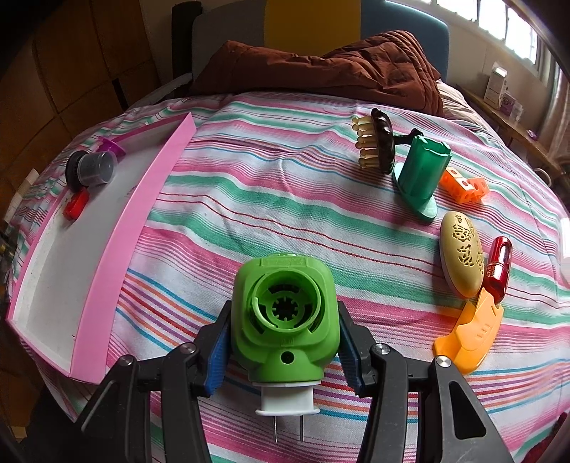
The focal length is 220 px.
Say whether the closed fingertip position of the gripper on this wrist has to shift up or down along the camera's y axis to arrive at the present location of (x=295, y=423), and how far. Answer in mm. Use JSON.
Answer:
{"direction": "down", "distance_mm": 51}

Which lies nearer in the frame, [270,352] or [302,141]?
[270,352]

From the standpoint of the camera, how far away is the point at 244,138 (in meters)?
0.22

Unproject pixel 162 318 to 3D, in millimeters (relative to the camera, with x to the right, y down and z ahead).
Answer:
(-72, 41, 112)

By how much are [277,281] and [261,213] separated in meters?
0.08

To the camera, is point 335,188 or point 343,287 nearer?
point 343,287

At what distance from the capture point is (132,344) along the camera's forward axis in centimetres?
10.0

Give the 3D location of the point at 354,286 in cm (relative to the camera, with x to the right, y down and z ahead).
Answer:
(4.4, 2.3, 12.9)

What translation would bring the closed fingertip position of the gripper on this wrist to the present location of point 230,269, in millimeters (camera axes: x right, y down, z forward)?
(-35, -24, 8)

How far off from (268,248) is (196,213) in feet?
0.20

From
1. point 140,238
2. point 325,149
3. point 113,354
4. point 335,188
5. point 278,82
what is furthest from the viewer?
point 278,82

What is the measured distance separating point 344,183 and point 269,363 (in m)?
0.16

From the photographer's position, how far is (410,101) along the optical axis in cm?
27.6

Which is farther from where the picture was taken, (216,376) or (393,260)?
(393,260)

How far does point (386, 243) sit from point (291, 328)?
4.09 inches

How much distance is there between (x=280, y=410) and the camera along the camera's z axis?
0.08 metres

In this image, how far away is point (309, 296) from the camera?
0.297ft

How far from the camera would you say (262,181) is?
0.594ft

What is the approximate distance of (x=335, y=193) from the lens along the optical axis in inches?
6.79

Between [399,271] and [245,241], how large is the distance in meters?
0.11

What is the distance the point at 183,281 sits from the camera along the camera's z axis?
0.13 metres

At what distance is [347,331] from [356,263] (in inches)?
2.26

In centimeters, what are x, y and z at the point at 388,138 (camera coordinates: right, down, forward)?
(8.6, -9.1, 14.9)

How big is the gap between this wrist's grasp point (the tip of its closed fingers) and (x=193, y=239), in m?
0.08

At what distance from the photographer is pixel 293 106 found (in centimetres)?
27.6

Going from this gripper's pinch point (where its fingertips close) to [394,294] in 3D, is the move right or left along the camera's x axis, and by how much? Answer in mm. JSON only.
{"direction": "right", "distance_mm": 69}

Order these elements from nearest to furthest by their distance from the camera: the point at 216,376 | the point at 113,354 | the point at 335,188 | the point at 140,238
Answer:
the point at 216,376 → the point at 113,354 → the point at 140,238 → the point at 335,188
